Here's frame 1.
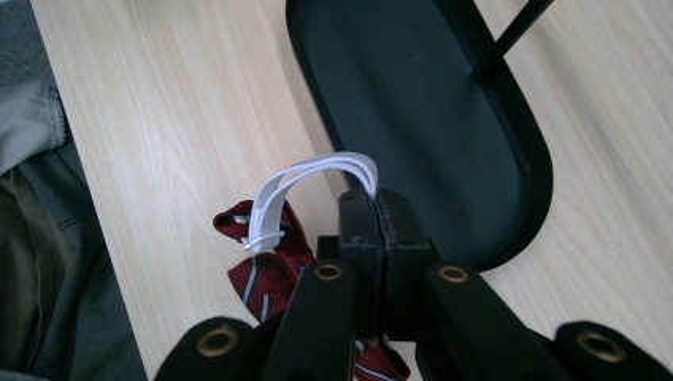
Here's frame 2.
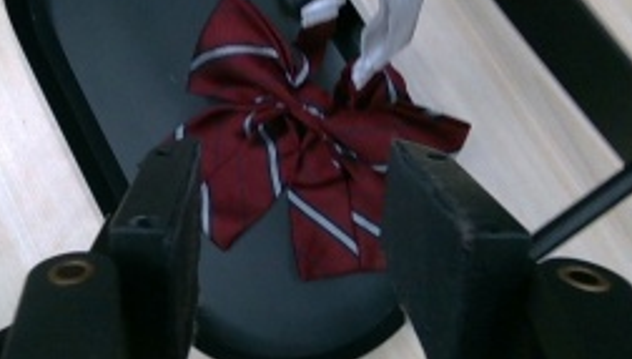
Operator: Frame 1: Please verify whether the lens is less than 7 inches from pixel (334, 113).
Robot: no
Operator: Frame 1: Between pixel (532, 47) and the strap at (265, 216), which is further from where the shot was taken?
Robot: Of the two, the strap at (265, 216) and pixel (532, 47), the farther is pixel (532, 47).
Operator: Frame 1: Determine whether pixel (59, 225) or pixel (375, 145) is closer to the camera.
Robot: Of the two, pixel (59, 225) and pixel (375, 145), the one nearest the camera is pixel (375, 145).
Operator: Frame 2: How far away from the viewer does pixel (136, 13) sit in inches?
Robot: Measured from the camera, pixel (136, 13) is 11.0 inches away.
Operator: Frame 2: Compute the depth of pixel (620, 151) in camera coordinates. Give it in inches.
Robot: Pixel (620, 151) has a depth from the camera of 4.8 inches.
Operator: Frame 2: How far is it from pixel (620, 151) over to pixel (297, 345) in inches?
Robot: The distance of pixel (620, 151) from pixel (297, 345) is about 7.5 inches.
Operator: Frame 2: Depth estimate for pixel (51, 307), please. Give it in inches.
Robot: The camera sees pixel (51, 307) at a depth of 2.3 inches.
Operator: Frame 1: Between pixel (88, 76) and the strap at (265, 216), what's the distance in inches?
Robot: A straight line from pixel (88, 76) to the strap at (265, 216) would be 9.8 inches long.
